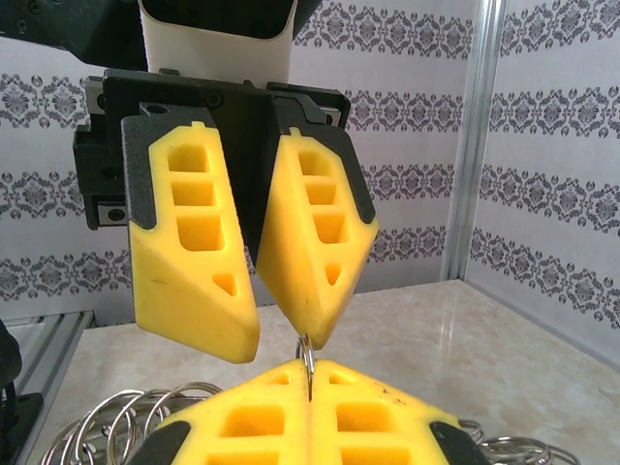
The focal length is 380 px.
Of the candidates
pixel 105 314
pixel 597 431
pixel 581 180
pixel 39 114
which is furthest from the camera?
pixel 105 314

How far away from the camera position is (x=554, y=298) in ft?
2.10

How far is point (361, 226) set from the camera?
112 millimetres

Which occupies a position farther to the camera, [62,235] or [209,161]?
[62,235]

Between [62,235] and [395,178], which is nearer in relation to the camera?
[62,235]

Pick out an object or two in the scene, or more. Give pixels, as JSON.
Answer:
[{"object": "keyring", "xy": [307, 351]}]

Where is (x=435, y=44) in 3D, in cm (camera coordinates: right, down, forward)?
(23.2, -35.7, 70.1)

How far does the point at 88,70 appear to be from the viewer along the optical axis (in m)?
0.54

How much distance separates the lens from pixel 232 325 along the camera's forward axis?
8.6cm

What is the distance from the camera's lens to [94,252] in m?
0.62

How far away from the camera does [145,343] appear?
0.56 meters

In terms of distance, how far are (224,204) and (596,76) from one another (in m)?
0.68

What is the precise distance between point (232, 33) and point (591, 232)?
2.114ft

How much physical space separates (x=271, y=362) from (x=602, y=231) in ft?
1.71

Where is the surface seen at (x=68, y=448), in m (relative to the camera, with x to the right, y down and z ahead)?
(-0.231, 0.202, 0.359)

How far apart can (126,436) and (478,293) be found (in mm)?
633

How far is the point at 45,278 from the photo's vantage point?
606 millimetres

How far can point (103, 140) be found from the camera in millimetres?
131
